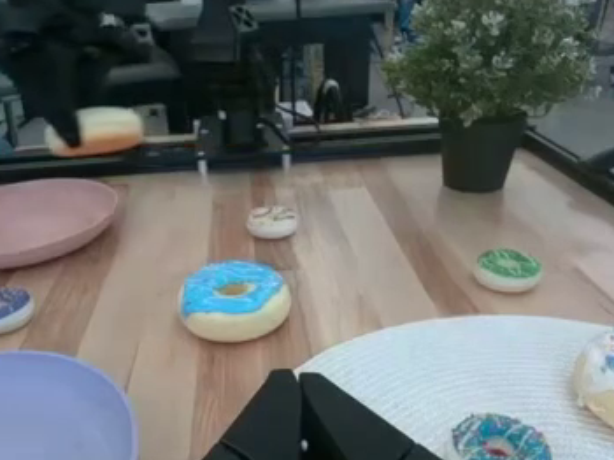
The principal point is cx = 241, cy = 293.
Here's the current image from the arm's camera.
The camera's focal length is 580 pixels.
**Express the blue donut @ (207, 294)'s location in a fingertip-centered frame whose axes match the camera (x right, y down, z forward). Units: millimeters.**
(-36, -22, 303)

